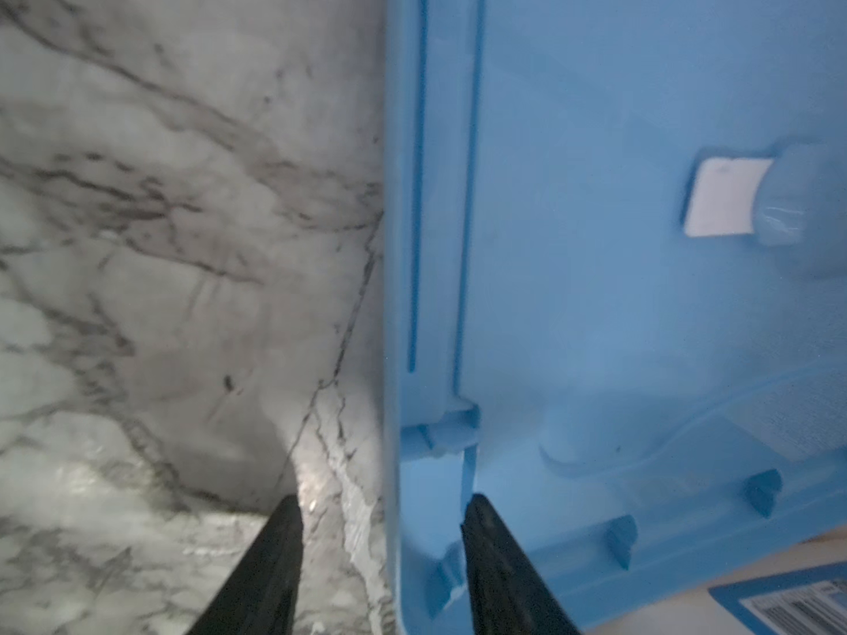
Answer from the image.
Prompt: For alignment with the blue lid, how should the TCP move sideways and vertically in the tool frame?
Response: right by 7.3 cm, up by 4.9 cm

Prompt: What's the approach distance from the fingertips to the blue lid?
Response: 3.3 cm

